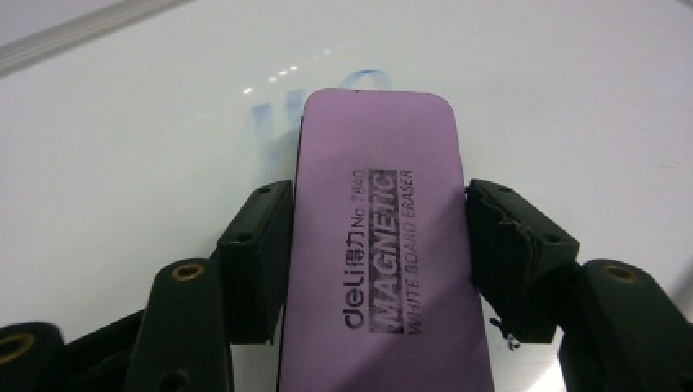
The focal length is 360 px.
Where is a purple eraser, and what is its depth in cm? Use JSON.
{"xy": [383, 320], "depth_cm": 7.8}
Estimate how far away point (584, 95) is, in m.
0.165
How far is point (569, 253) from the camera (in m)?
0.067
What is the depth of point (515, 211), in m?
0.077
